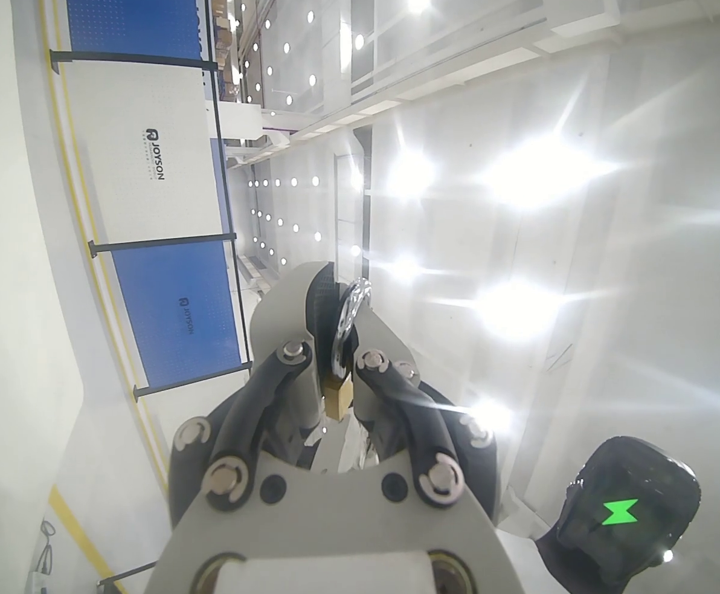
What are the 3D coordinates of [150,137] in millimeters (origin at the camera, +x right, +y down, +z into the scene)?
(-1746, -1330, 2214)

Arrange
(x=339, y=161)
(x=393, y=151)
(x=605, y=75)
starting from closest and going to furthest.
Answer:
(x=605, y=75)
(x=393, y=151)
(x=339, y=161)

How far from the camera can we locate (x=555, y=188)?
4.862 meters

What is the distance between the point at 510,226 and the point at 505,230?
0.359 feet

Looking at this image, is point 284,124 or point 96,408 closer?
point 96,408

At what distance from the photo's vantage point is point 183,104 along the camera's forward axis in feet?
7.315

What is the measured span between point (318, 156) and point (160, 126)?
7389 millimetres

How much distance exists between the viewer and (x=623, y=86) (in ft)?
13.044

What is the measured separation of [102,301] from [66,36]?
2.104m

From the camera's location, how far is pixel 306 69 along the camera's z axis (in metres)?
7.685

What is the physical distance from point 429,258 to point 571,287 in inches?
108.93

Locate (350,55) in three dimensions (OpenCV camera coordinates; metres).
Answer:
(-0.218, -5.871, 6.697)

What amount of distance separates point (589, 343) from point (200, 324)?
5532 mm

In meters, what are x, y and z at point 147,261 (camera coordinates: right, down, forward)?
(-1.993, -0.331, 2.549)

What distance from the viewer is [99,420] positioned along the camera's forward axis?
201.2 centimetres

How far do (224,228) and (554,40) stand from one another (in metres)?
5.509

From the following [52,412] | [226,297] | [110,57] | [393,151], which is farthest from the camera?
[393,151]

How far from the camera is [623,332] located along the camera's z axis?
4.166 m

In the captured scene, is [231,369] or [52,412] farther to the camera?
[231,369]

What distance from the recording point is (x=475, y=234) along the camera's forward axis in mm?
5886

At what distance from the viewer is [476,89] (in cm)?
545.2

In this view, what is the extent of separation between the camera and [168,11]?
1.935 meters
